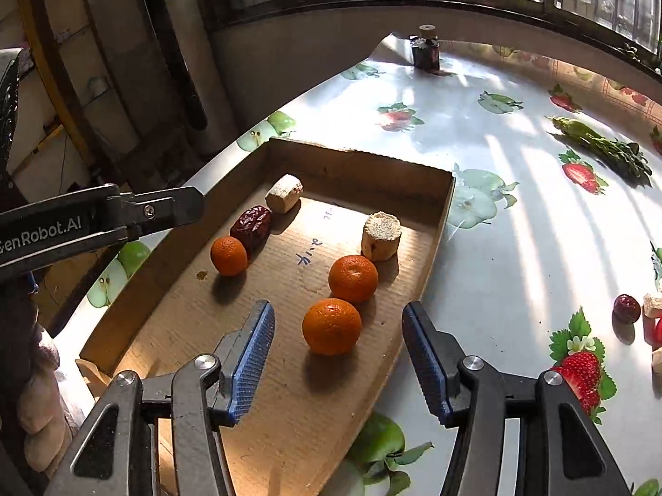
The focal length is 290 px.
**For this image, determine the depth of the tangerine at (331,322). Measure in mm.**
I'd estimate 159mm.

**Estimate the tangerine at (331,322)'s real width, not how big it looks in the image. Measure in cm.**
roughly 3.5cm

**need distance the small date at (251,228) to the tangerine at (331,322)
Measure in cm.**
Roughly 11.4cm in a straight line.

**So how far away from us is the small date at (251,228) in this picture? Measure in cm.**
It's roughly 23.2cm from the lens.

